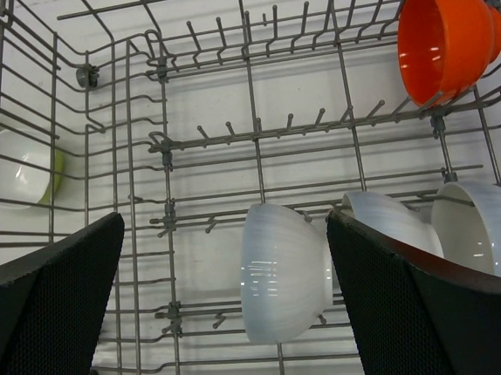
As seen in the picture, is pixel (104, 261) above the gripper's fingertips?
No

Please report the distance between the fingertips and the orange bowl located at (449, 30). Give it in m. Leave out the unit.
0.253

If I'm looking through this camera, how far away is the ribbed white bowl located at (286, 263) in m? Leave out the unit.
0.246

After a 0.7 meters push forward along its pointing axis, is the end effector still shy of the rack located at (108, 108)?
No

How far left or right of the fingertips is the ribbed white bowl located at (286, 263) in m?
right 0.043

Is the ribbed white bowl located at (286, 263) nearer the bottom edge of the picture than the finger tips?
Yes

